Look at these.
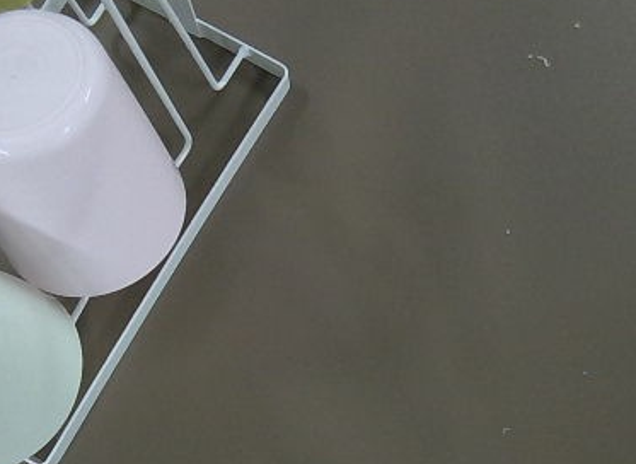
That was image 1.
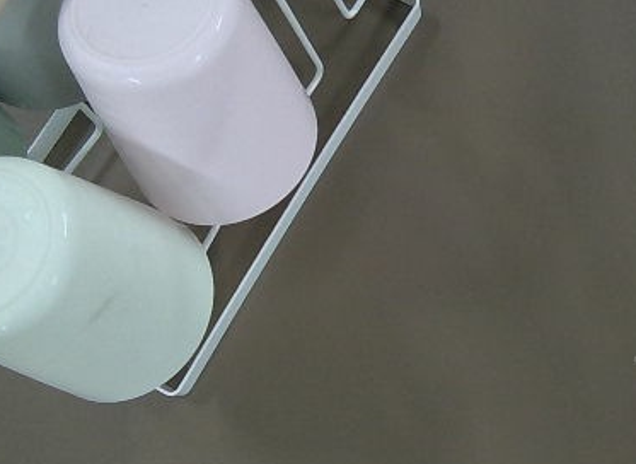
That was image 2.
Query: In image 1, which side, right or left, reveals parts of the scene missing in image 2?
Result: right
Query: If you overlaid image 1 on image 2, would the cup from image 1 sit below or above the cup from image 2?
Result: below
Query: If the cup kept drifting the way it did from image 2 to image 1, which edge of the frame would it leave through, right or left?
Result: left
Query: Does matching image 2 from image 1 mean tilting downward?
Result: yes
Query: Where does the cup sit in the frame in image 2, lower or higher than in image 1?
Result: higher
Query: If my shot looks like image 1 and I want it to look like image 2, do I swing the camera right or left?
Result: left
